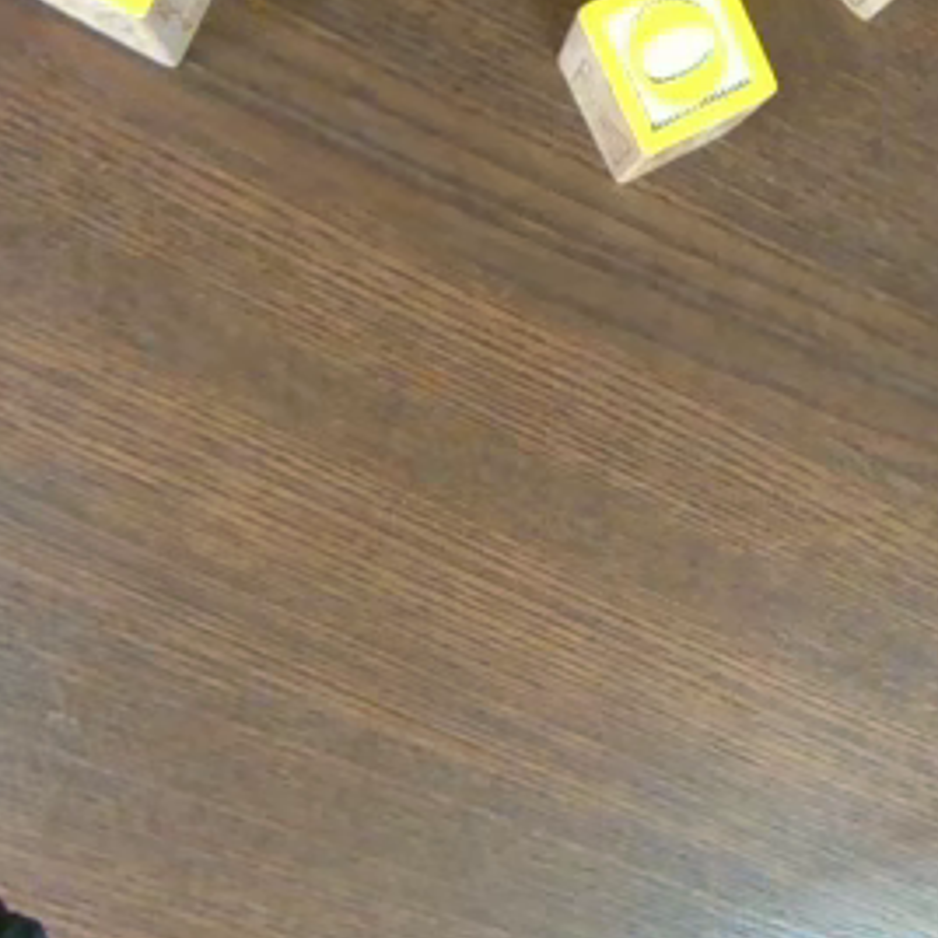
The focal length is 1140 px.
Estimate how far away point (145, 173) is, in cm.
23.3
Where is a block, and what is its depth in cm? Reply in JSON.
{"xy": [666, 68], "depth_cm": 21.8}
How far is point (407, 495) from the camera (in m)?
0.248
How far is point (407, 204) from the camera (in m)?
0.242
